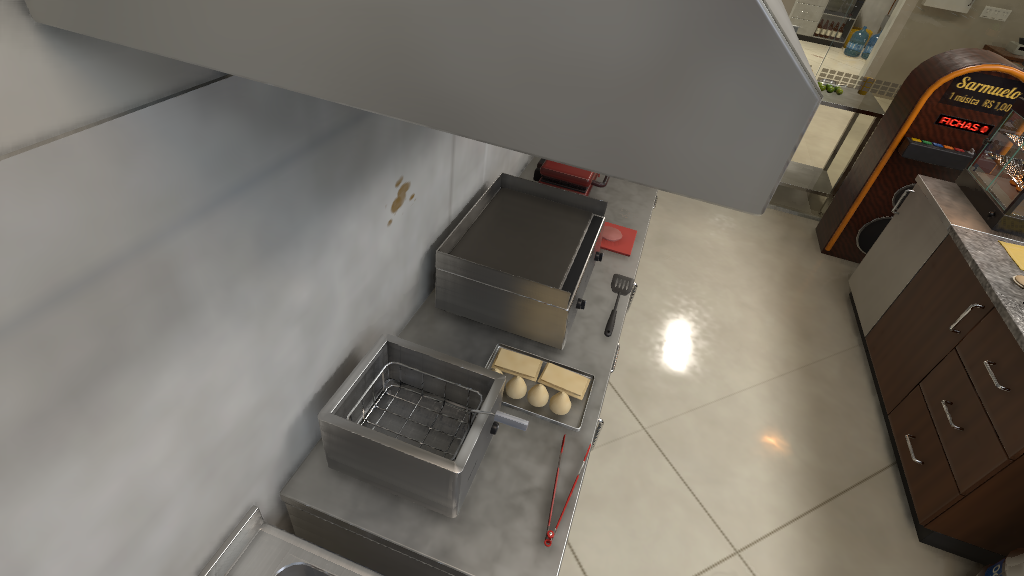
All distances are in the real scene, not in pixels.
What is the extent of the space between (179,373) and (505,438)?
2.501 ft

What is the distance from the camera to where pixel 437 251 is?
146.2cm

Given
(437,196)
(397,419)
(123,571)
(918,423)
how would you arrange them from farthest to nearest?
(918,423), (437,196), (397,419), (123,571)

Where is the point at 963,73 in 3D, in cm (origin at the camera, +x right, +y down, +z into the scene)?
(264.1, -125.5, 299.8)

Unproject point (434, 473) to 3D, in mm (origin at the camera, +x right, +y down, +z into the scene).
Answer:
(-153, 366, 1010)

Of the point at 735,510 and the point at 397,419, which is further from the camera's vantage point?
the point at 735,510

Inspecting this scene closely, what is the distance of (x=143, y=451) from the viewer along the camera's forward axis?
71.6cm

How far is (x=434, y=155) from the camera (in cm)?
136.6

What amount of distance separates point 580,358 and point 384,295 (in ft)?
1.973

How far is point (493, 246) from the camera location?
160.0 cm

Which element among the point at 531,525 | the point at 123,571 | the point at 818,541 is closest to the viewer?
the point at 123,571

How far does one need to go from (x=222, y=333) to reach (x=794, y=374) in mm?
2939

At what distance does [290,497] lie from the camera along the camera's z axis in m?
1.109

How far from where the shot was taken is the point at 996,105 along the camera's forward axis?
305.1 centimetres

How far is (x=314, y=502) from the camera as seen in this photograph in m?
1.106

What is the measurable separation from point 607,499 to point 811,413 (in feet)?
4.219

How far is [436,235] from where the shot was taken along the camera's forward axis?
5.137ft

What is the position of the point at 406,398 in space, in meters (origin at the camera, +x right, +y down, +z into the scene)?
(-0.261, 0.273, 1.267)

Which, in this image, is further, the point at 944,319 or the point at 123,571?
the point at 944,319

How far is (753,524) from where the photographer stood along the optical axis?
2159 mm

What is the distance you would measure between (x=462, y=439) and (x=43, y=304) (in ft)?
2.447

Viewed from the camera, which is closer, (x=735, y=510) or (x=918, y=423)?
(x=735, y=510)

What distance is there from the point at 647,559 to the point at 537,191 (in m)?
1.478
